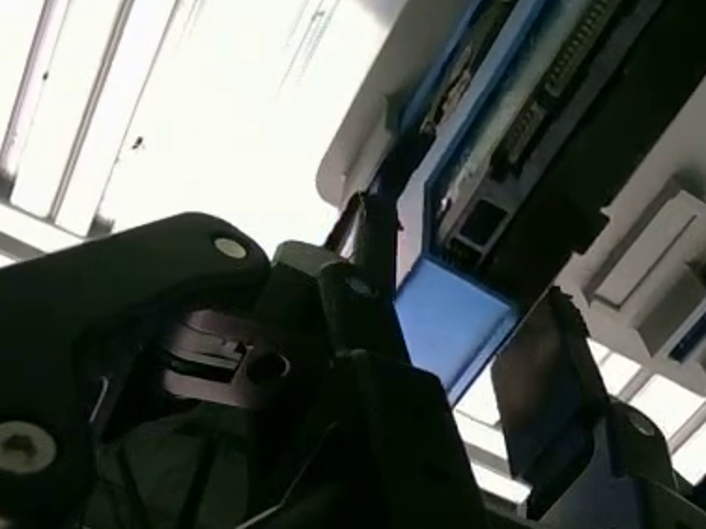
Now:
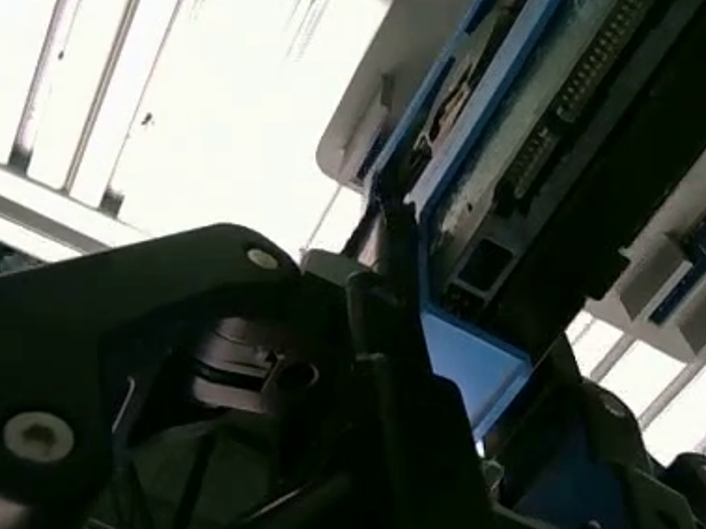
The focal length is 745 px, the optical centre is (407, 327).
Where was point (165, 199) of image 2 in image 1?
hidden
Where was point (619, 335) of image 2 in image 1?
[637, 368]
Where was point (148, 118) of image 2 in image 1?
[138, 142]
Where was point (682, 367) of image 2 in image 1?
[703, 401]
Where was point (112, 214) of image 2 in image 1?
hidden
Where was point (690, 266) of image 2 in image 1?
out of view
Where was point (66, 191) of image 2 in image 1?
[52, 219]
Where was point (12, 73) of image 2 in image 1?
out of view
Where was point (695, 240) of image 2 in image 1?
out of view
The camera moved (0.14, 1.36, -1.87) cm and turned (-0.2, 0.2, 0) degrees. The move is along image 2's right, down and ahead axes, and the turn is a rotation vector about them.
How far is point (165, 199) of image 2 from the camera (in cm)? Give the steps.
Same point in image 1: hidden, so can't triangulate
Estimated depth ≈ 31.9 cm
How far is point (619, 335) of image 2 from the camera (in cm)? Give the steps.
Same point in image 1: (637, 368)
Lens distortion: small
With the camera's turn undone = (637, 368) rotated by (0.2, -0.2, 0) degrees = (634, 365)
Disparity in y = 365 − 335 = 30 px
Pixels from centre = 365 − 327 = 38 px
Depth = (focal length × move down − pixels from centre × move ahead) / disparity = (745 × 1.36 − 38 × (-1.87)) / 30 = (1013.2 − (-71.06)) / 30 = 1084.26 / 30 = 36.1 cm
